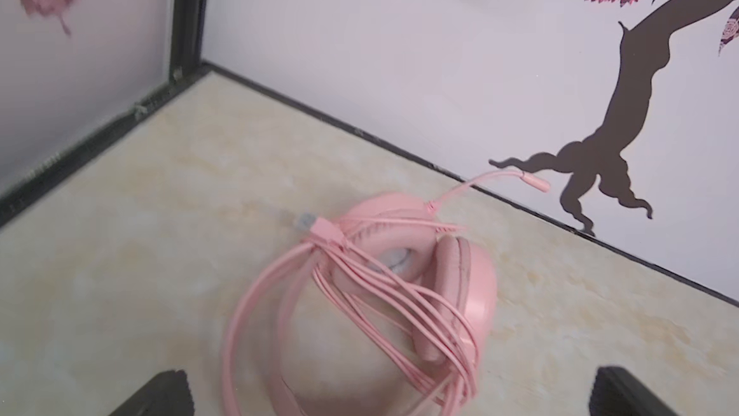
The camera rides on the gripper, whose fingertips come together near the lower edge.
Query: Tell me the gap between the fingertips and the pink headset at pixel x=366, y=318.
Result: 29.9 cm
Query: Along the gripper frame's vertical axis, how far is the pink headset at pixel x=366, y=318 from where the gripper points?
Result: down: 20.5 cm
